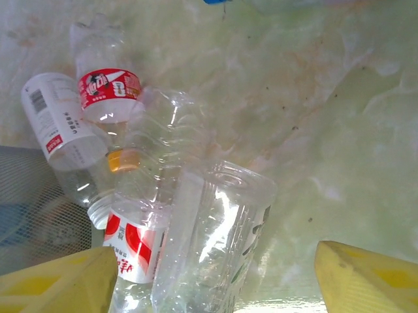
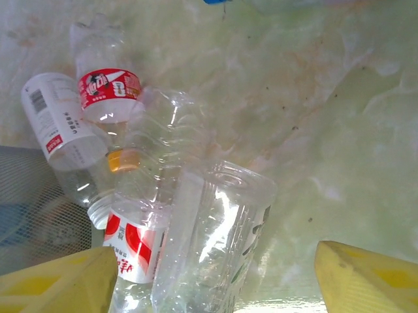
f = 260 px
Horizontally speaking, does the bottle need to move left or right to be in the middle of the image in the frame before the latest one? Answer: Right.
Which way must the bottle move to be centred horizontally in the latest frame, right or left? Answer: Right.
